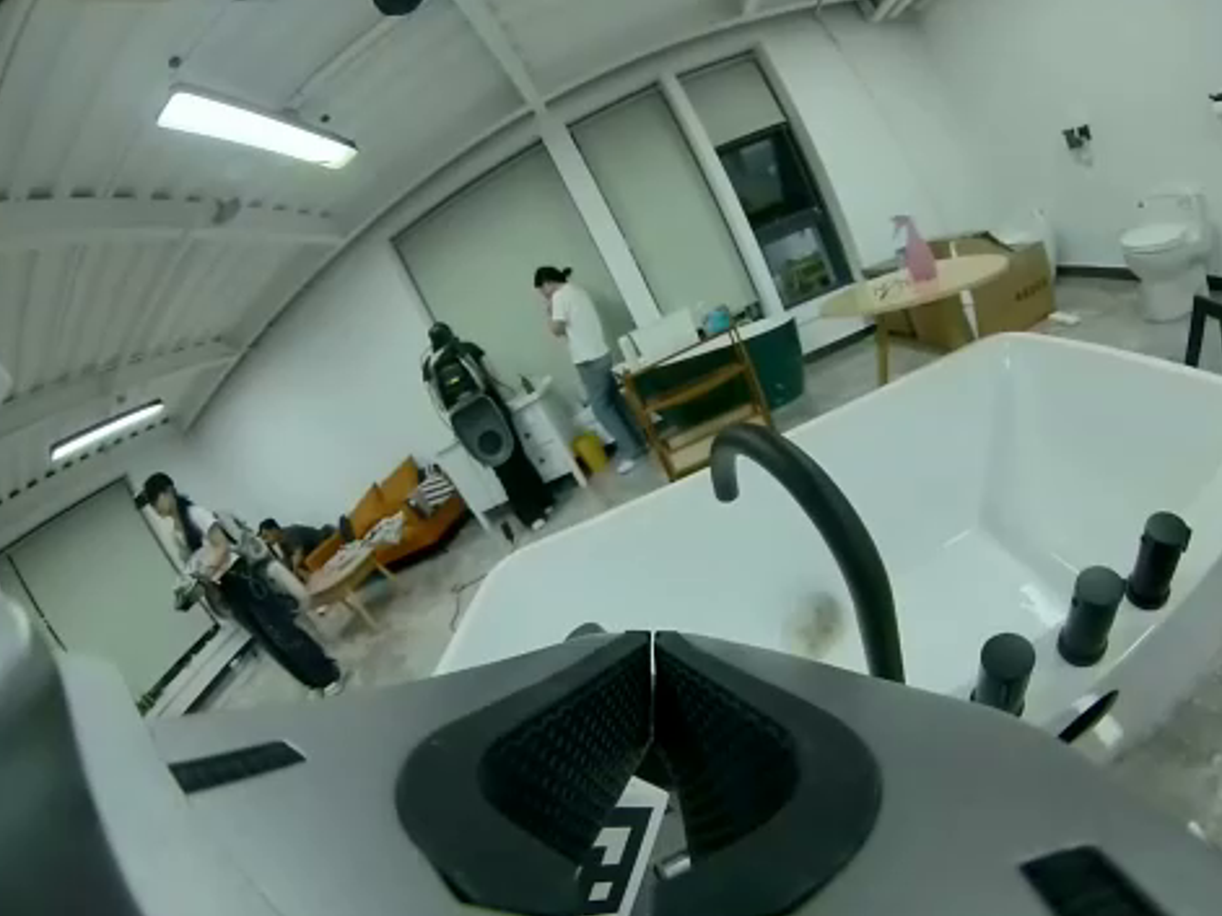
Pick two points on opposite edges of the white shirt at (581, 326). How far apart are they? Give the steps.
Physical size ~ 52.4 cm
Edge pixels: (561, 285), (597, 357)
Apparent size = sqrt((597 - 561)**2 + (357 - 285)**2) = 80 px
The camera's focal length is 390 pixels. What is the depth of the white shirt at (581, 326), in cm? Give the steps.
Distance = focal length * physical size / apparent size = 390 * 52.4 / 80 = 255.4 cm
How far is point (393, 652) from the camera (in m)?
1.847
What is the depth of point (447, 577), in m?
2.383
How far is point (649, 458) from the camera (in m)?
2.665
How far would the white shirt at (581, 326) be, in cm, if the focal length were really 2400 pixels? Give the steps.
Distance = focal length * physical size / apparent size = 2400 * 52.4 / 80 = 1572.0 cm
